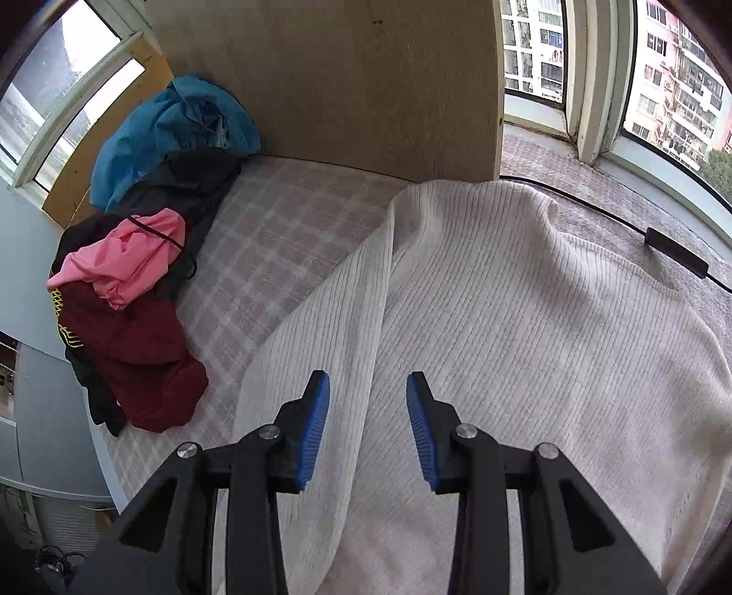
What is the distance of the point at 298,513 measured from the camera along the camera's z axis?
0.15m

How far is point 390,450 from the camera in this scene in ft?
0.50

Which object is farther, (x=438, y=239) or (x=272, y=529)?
(x=438, y=239)

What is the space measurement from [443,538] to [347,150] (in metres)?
0.33

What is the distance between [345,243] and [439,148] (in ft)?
0.37

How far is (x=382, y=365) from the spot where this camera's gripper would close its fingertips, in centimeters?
5.4

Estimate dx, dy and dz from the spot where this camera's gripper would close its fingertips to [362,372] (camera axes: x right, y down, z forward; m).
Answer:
(-0.004, 0.006, 0.039)

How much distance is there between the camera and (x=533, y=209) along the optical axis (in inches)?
6.52

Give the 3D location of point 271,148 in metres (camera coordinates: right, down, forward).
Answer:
(-0.132, -0.213, 0.326)

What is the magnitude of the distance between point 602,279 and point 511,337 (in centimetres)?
8.5

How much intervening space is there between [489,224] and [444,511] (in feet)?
0.64

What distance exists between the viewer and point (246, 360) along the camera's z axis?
0.22 m

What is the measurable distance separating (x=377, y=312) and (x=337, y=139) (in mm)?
188

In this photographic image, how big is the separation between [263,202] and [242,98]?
0.15 meters

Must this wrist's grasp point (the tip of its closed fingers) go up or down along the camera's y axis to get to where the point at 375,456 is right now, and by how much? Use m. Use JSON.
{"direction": "down", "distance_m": 0.056}

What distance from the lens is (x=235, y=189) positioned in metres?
0.34

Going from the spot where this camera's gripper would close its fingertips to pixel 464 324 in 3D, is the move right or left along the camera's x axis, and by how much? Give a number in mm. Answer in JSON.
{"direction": "right", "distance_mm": 61}

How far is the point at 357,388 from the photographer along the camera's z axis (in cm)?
16.6

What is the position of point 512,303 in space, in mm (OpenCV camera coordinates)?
(95, 0, 166)

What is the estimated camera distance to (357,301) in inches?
7.16

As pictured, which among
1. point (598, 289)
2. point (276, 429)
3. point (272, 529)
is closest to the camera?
point (272, 529)

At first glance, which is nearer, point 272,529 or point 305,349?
point 272,529

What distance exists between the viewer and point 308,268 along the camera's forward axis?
0.779 feet

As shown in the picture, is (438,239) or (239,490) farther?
(438,239)

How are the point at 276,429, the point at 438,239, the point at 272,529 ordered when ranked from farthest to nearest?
the point at 438,239 > the point at 276,429 > the point at 272,529

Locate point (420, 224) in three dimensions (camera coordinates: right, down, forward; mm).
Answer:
(40, -60, 205)

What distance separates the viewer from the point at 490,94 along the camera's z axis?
129mm
